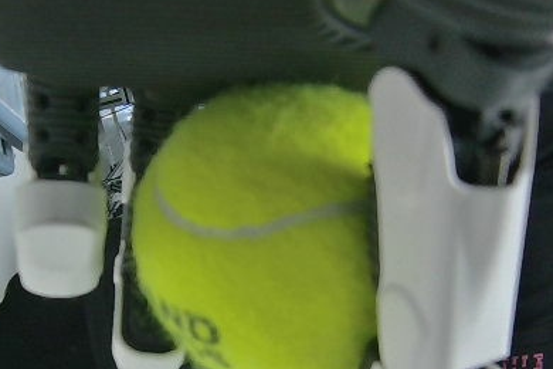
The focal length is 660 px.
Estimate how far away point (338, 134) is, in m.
0.100
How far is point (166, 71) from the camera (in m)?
0.099
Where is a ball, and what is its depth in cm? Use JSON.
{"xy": [253, 217], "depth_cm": 10.1}
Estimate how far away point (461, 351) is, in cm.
8.6
